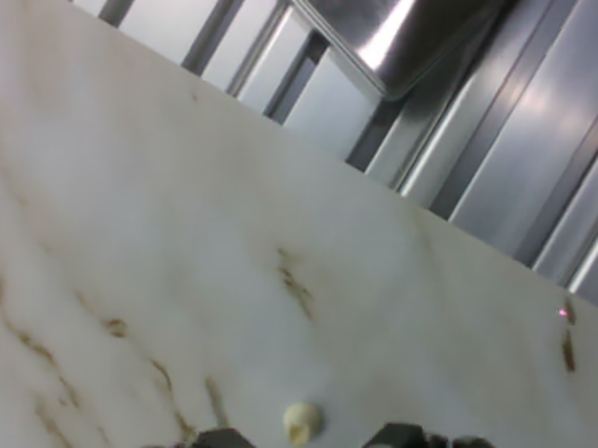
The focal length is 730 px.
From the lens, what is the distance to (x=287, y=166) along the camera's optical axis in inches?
11.99

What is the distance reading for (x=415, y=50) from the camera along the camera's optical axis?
0.955ft

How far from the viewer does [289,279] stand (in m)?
0.303

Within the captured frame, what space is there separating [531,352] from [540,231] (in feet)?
0.164

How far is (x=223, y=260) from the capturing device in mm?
305

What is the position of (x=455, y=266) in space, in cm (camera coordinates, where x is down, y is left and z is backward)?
(1.8, -6.5, -29.9)

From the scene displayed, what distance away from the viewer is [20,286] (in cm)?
30.9

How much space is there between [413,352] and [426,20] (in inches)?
5.31

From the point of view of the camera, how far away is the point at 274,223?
304 millimetres

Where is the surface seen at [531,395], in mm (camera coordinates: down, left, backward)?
(71, -95, -296)

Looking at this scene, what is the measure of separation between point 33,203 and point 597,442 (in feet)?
0.831

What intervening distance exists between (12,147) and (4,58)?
0.123 feet

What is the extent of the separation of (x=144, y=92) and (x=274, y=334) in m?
0.115

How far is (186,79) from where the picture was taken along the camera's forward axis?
12.14 inches

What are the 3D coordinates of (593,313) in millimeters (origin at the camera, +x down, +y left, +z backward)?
(37, -121, -295)

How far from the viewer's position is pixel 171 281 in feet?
1.004

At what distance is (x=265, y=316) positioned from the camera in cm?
30.3

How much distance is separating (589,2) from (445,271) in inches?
4.99
